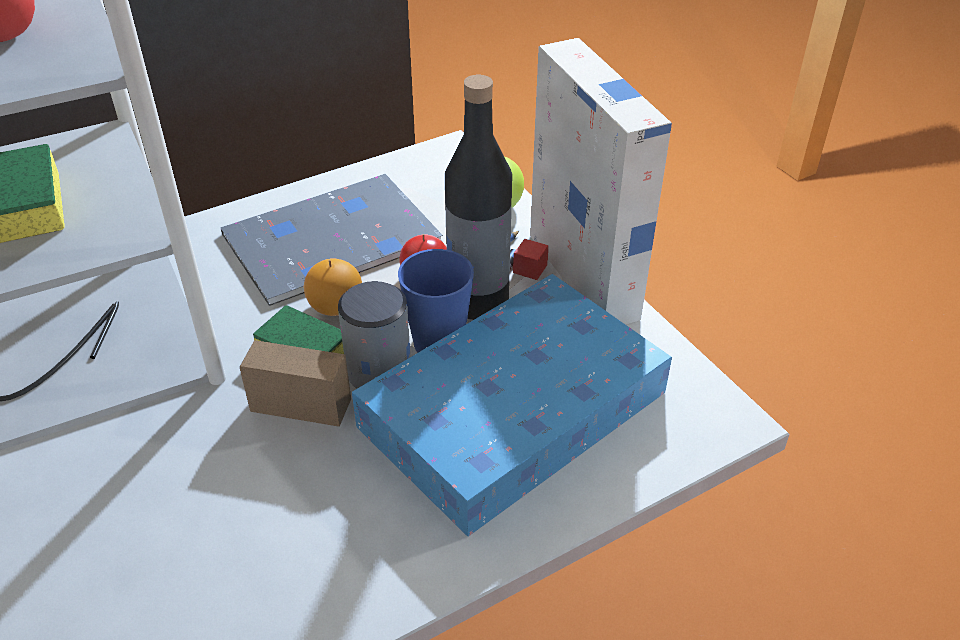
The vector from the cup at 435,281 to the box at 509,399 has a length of 19.6 cm.
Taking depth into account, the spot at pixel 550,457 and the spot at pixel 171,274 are 56.0 cm apart.
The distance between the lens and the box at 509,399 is 99.1 cm.
